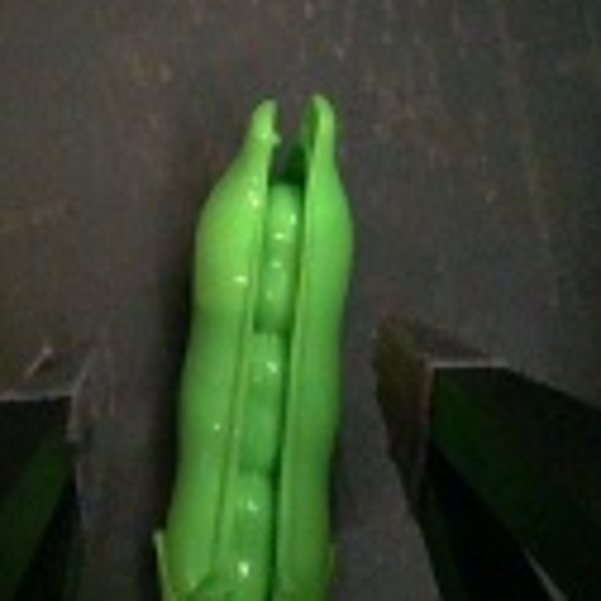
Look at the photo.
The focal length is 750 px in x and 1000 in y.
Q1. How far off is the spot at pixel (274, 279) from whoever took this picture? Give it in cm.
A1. around 14.6 cm

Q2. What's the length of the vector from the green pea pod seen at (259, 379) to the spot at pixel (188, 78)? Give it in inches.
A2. around 2.4 in

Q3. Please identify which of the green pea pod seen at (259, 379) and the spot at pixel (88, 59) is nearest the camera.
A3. the green pea pod seen at (259, 379)

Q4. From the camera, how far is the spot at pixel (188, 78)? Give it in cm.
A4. around 17.3 cm

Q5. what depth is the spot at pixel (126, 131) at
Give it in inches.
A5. around 6.7 in

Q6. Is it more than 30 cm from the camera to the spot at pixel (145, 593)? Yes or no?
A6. no

